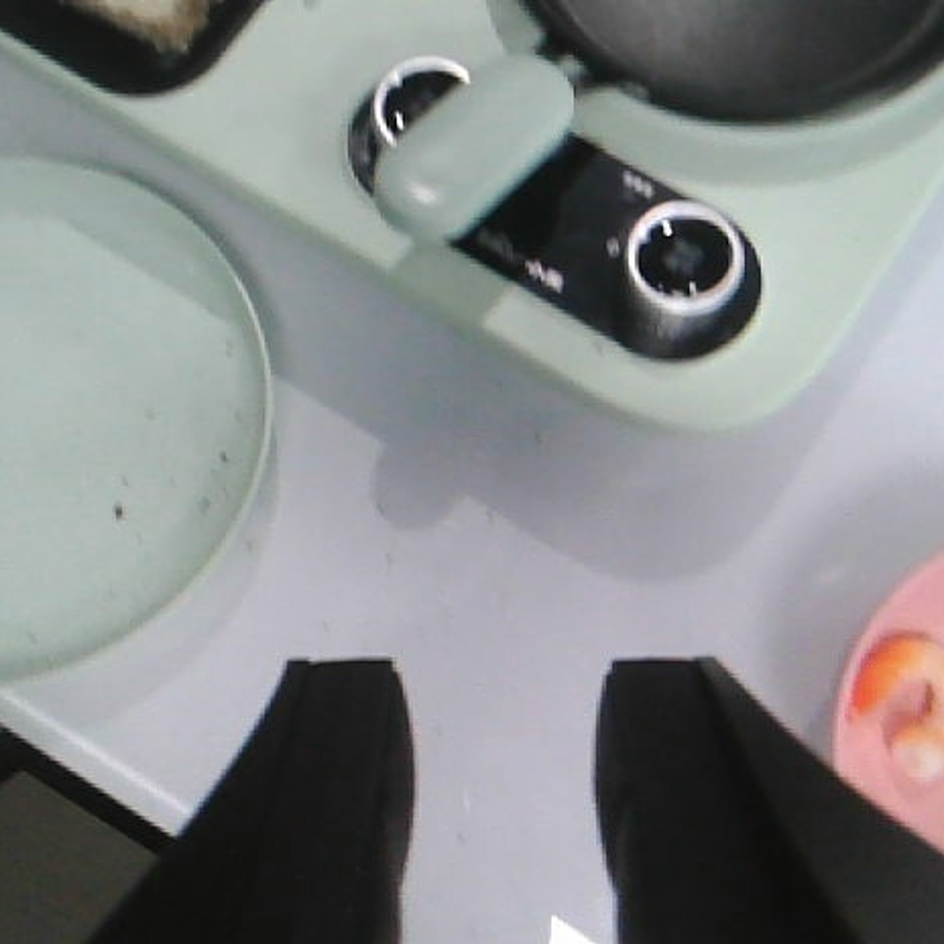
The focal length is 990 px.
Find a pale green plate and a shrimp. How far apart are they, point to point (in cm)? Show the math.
Pale green plate: pixel (53, 365), depth ≈ 34.9 cm
Shrimp: pixel (936, 741), depth ≈ 30.6 cm
Difference in the image plane ≈ 31.2 cm
Depth difference = 34.9 − 30.6 = 4.3 cm
Total distance = √(difference in the image plane² + depth difference²) = √(31.2² + 4.3²) = 31.5 cm
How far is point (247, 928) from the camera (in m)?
0.070
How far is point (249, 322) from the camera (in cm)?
33.5
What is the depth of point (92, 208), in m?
0.351
